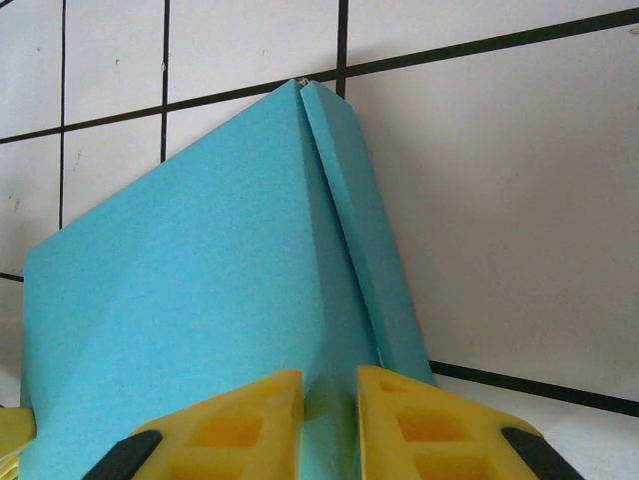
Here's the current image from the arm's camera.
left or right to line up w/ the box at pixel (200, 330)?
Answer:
Left
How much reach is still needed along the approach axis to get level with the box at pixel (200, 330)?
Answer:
3.1 centimetres
